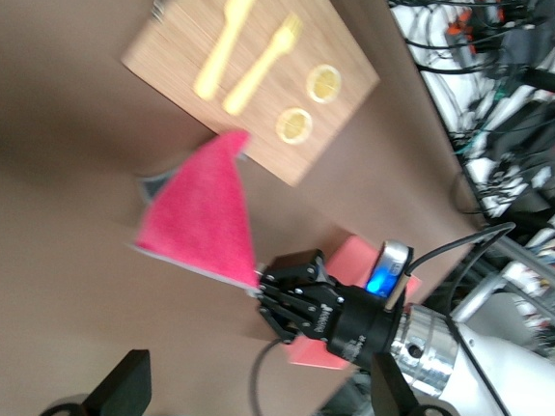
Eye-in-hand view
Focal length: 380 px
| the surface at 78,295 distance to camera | 58.7 centimetres |
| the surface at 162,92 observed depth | 48.3 centimetres |
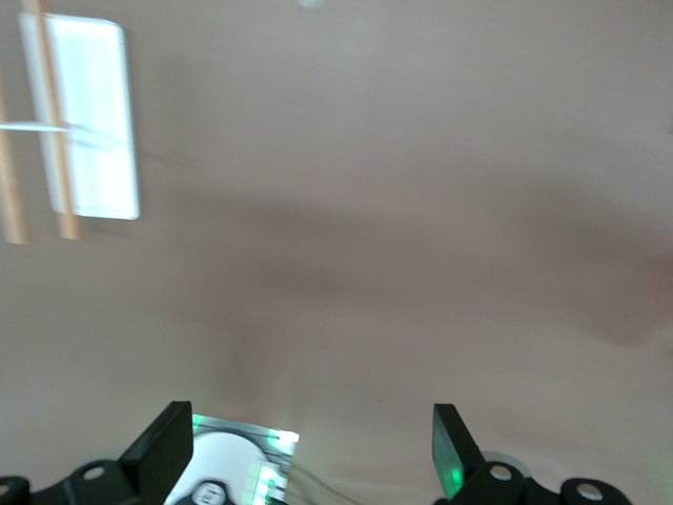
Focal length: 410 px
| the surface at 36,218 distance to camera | 56.5 centimetres |
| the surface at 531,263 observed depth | 59.6 centimetres |
